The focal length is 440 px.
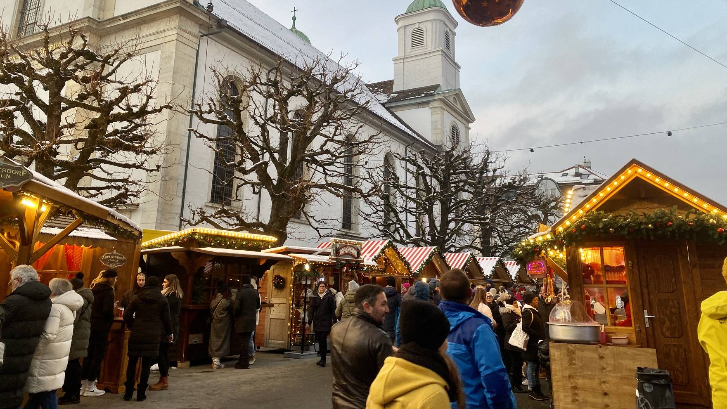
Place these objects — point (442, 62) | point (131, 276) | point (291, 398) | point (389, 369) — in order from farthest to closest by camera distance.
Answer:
point (442, 62) > point (131, 276) > point (291, 398) > point (389, 369)

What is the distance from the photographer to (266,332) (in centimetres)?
1352

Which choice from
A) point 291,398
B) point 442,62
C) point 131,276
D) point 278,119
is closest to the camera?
point 291,398

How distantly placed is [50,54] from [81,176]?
352 cm

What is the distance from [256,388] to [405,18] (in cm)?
4370

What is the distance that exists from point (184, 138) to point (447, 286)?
55.9 ft

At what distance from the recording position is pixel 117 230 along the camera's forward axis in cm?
772

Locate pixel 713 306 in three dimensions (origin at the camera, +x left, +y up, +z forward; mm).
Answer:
(-2842, -824, 3552)

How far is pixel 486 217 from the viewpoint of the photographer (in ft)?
81.8

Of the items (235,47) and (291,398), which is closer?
(291,398)

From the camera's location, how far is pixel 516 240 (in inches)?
1127

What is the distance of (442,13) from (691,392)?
141 ft

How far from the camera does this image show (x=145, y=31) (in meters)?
19.2

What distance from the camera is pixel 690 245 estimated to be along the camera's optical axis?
7277 mm

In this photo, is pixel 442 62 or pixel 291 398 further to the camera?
pixel 442 62

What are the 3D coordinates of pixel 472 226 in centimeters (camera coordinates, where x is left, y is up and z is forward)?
(-979, -201, 3938)

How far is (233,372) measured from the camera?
9505 millimetres

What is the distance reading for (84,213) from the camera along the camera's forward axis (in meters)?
6.93

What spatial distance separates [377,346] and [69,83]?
21039 mm

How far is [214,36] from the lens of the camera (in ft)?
65.3

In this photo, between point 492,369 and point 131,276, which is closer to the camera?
point 492,369

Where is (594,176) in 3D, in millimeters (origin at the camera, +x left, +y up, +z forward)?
(-29019, 3471, 54839)

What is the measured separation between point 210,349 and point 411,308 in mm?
9447
